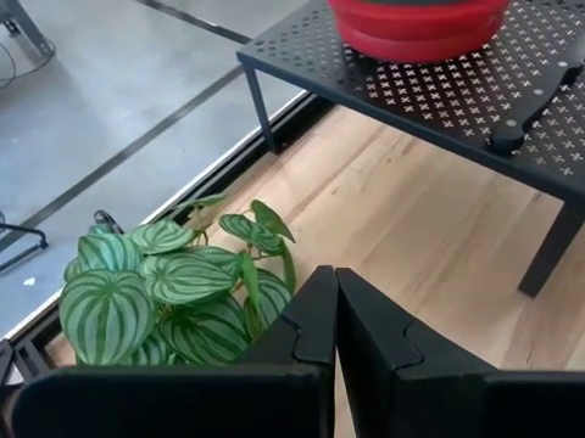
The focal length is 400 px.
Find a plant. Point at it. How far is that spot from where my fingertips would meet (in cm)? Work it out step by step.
Where the fingertips would meet: pixel (331, 291), depth ≈ 11.0 cm
Plant: pixel (152, 312), depth ≈ 22.7 cm
Ahead = object depth - fingertip depth = 22.7 - 11.0 = 11.7 cm
Right of the fingertips ≈ -9.2 cm
Down from the fingertips ≈ 3.3 cm
Distance = √(ahead² + right² + down²) = √(11.7² + (-9.2)² + 3.3²) = 15.2 cm
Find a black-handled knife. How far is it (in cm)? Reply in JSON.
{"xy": [513, 127], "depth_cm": 25.1}
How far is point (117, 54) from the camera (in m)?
2.486
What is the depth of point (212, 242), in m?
0.409
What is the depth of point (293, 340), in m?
0.066
